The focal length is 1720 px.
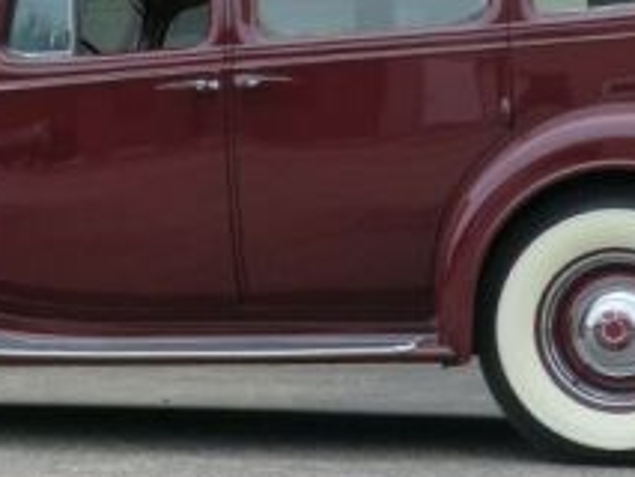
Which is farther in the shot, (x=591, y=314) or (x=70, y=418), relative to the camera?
(x=70, y=418)

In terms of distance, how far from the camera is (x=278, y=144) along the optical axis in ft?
18.0

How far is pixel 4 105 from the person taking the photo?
19.6 ft

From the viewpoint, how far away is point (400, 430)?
6.32m

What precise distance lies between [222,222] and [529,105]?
108 cm

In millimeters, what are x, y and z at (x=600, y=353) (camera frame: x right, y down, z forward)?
(814, 331, 4987)

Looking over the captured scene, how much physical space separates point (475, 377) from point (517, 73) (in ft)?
14.7

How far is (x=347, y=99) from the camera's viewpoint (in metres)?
5.42

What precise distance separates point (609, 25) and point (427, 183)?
724mm

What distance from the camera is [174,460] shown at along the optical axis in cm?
521

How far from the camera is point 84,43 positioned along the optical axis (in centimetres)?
597

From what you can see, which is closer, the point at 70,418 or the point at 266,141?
the point at 266,141

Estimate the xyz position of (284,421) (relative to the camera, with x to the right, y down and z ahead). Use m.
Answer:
(-0.13, 0.71, 6.68)

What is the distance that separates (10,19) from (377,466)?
2.20 metres

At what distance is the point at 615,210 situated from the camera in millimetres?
4955

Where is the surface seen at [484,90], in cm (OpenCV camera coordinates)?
(51, -45, 526)

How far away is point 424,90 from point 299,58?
0.44 metres

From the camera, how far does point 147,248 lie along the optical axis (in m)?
5.70

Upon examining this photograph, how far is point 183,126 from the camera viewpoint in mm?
5639

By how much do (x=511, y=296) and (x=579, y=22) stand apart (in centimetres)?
86
